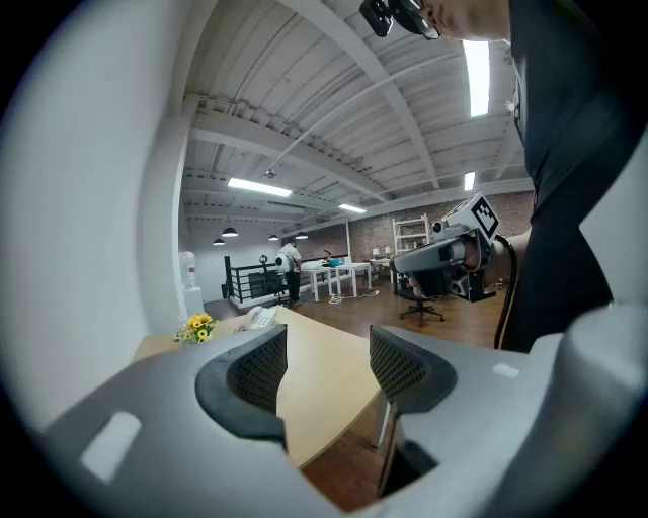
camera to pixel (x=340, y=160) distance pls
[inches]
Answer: 112.3 in
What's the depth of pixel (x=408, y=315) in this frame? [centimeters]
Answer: 236.0 cm
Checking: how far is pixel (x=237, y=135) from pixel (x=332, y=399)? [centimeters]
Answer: 242.7 cm
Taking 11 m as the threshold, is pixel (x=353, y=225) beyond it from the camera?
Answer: no
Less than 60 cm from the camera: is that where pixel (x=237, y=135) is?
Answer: no
